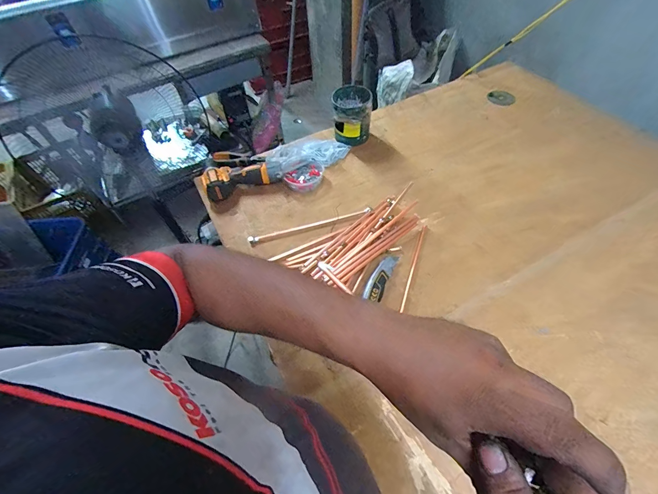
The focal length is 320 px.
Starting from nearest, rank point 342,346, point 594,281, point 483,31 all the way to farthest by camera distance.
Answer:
point 342,346
point 594,281
point 483,31

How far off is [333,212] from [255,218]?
0.649 feet

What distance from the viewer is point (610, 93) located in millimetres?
966

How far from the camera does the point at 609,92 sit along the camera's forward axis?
965 millimetres

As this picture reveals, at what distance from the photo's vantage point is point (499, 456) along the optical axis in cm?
19.0

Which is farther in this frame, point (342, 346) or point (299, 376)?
point (299, 376)

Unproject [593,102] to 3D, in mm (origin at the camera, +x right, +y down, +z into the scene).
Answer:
(832, -452, 1010)

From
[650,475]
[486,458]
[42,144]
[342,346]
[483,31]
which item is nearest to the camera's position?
[486,458]

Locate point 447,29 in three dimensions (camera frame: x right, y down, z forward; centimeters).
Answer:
(47.8, -87.2, 129.2)

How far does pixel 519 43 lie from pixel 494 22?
0.613 ft

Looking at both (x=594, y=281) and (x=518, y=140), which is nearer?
(x=594, y=281)

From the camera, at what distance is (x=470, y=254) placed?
2.363ft

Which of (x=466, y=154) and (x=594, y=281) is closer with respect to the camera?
(x=594, y=281)

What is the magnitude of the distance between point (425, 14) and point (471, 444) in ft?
5.17

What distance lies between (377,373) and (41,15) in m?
1.56

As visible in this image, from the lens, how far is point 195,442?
194mm

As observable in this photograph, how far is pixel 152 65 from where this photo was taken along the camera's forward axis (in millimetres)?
1446

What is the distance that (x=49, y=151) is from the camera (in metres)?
1.71

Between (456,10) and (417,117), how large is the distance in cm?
57.7

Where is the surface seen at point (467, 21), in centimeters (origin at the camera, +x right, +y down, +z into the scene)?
(53.4, -86.8, 123.6)

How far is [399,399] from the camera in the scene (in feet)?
0.73

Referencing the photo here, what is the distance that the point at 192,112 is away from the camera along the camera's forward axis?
1909 millimetres

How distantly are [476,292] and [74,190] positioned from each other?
1.99 metres
